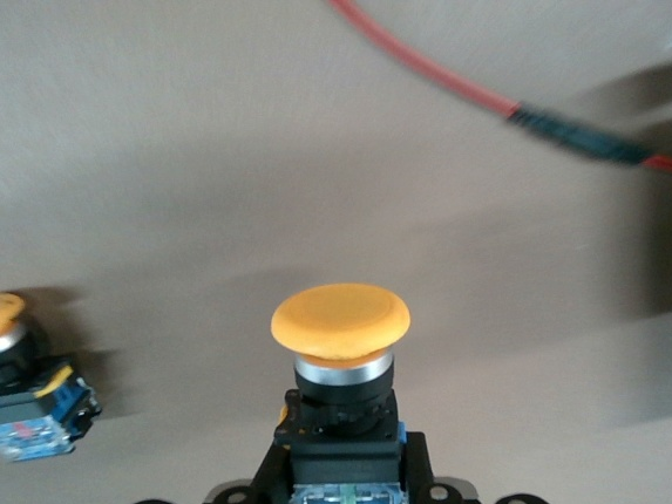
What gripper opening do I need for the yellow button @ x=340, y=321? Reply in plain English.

The width across the yellow button @ x=340, y=321 works out to 3.8 cm.

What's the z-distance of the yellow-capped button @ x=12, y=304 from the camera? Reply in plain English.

The depth of the yellow-capped button @ x=12, y=304 is 20.5 cm.

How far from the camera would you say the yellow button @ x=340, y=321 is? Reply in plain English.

The yellow button @ x=340, y=321 sits 12.2 cm from the camera.

